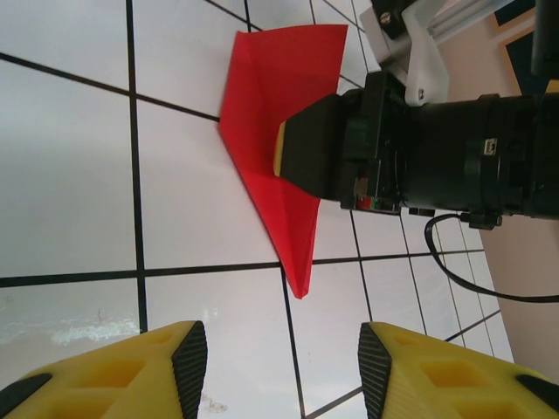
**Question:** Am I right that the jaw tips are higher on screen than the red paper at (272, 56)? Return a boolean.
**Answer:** False.

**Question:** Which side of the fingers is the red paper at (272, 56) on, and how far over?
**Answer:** For the red paper: 0.6 cm to the left.

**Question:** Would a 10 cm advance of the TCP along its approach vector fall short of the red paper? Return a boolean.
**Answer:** True

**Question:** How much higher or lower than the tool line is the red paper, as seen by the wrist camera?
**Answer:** Jog 6.2 cm up.

